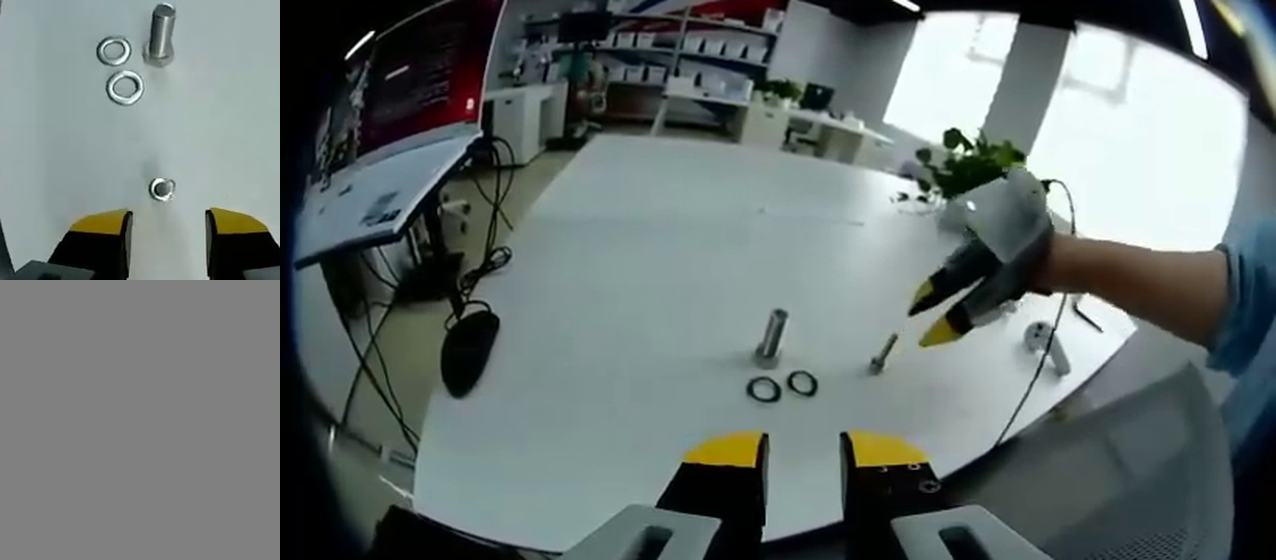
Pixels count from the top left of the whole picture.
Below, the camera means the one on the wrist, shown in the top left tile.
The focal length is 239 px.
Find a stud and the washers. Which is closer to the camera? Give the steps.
Stud: pixel (162, 33), depth: about 20.7 cm
Washers: pixel (114, 49), depth: about 25.5 cm
Comparison: 20.7 < 25.5
Answer: stud
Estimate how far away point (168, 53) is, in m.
0.24
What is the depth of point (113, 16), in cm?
27.2
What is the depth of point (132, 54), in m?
0.25
